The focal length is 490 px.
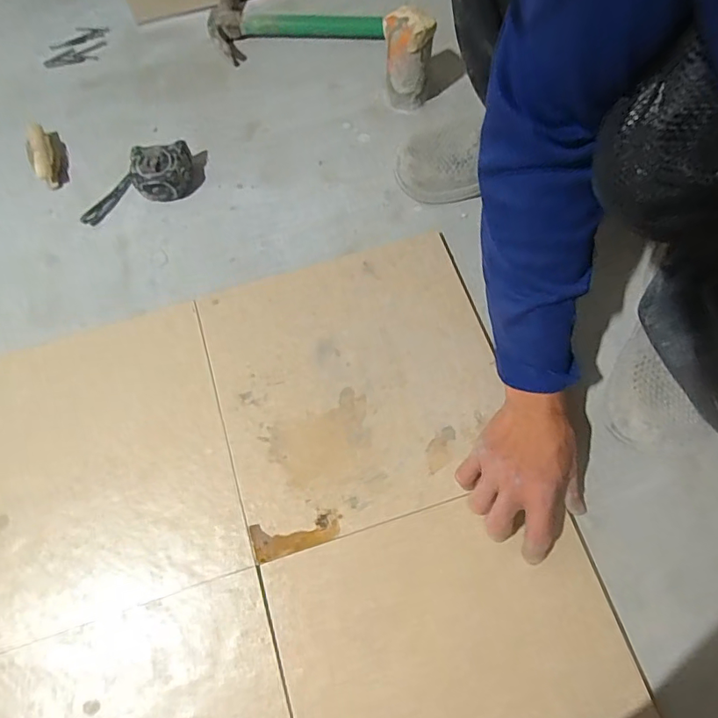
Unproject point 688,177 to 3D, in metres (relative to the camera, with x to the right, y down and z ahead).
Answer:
(0.187, -0.103, 0.279)

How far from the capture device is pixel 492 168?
1.130ft

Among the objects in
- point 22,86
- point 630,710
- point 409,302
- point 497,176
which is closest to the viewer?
point 497,176

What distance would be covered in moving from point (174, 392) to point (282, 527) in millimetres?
186

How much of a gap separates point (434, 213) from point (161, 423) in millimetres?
406

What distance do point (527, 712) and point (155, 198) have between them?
67.6 centimetres

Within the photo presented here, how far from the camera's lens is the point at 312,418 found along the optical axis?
1.690 feet

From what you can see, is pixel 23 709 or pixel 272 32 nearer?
pixel 23 709

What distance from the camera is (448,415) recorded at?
515mm

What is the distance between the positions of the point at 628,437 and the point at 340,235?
1.277 feet

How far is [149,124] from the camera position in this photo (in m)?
0.676

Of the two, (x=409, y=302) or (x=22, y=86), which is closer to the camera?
(x=409, y=302)

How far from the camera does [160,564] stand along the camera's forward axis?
1.546ft

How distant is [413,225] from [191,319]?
0.953ft

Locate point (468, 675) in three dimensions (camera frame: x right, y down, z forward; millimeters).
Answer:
(97, 281, 437)

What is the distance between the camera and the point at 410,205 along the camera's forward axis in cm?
62.0

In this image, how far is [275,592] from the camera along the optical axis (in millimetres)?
459

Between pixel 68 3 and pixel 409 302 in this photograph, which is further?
pixel 68 3

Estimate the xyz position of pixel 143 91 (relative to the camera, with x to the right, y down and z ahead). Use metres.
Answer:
(-0.303, -0.376, 0.691)

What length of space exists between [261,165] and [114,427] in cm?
37.7

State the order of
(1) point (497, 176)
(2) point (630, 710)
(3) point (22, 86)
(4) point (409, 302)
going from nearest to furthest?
(1) point (497, 176), (2) point (630, 710), (4) point (409, 302), (3) point (22, 86)

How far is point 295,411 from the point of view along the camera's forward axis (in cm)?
51.7

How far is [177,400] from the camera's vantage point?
53.0 cm
